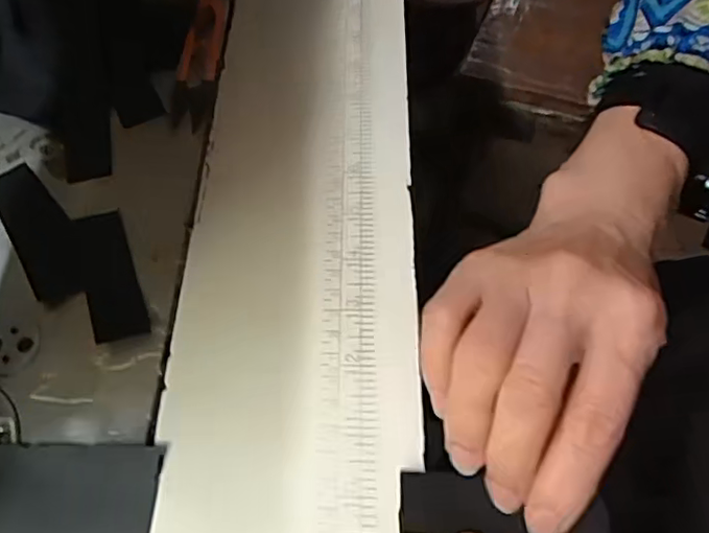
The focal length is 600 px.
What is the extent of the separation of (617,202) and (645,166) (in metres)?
0.023

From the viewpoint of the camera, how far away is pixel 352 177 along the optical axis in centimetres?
30.8

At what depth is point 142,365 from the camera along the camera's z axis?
264 millimetres

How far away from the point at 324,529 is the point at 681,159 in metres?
0.223

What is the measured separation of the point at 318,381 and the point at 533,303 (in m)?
0.096

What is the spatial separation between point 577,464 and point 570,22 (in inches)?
25.08

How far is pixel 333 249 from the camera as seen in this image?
289mm

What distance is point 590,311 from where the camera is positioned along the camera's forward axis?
211 mm

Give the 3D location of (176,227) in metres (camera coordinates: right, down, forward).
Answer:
(-0.089, -0.020, 0.295)

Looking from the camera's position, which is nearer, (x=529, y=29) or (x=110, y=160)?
(x=110, y=160)

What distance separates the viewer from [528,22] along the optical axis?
711mm

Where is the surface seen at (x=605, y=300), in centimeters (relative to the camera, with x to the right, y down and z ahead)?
(8.4, 1.0, 21.1)

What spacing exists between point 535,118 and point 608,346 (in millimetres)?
548

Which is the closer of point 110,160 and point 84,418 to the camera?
point 84,418

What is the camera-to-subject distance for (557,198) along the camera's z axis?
11.35 inches

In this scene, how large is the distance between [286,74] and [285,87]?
0.037 feet

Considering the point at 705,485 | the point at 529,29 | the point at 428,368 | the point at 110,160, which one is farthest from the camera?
the point at 529,29

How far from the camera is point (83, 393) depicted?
0.848 ft

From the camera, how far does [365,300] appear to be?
0.277 meters

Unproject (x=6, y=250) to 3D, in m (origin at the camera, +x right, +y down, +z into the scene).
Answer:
(-0.170, -0.009, 0.285)

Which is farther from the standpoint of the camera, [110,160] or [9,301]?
[110,160]

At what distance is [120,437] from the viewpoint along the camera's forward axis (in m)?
0.248

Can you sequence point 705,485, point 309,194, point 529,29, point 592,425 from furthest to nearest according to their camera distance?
point 529,29 > point 309,194 > point 705,485 > point 592,425
